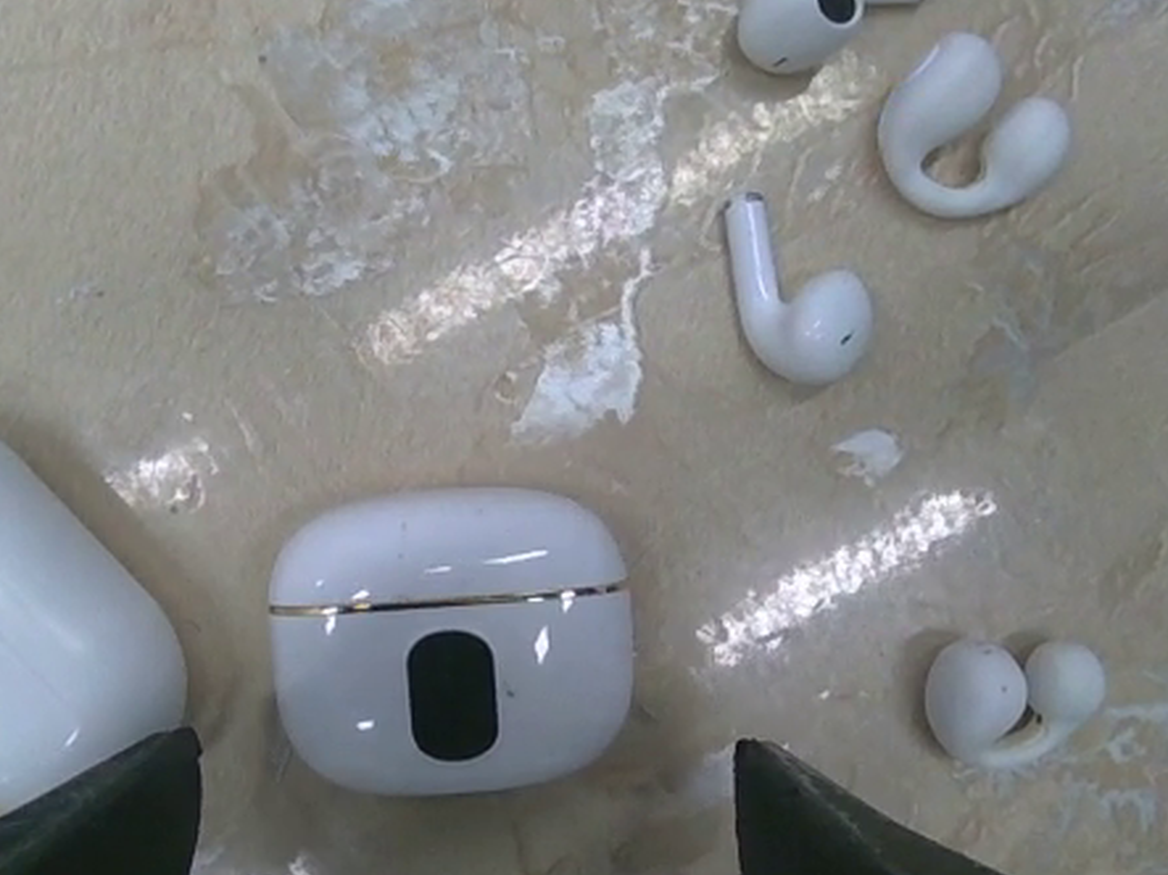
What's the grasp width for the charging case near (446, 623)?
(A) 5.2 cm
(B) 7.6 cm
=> (A)
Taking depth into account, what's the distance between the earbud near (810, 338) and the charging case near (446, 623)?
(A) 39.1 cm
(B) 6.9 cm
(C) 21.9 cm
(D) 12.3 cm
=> (B)
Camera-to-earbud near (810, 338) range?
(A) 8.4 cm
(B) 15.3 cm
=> (B)
